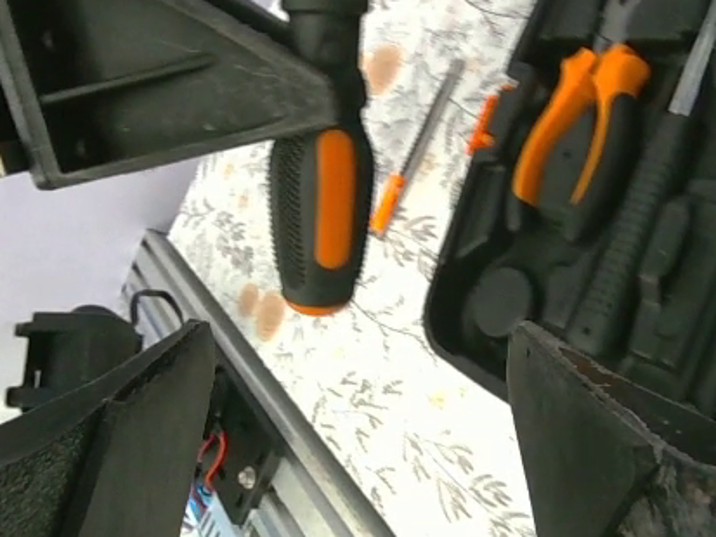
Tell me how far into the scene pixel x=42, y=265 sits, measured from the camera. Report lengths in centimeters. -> 73.2 centimeters
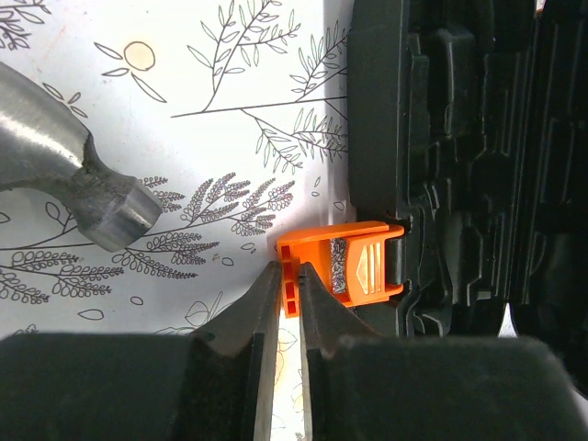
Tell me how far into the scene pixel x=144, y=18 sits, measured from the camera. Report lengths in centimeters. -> 10.0 centimeters
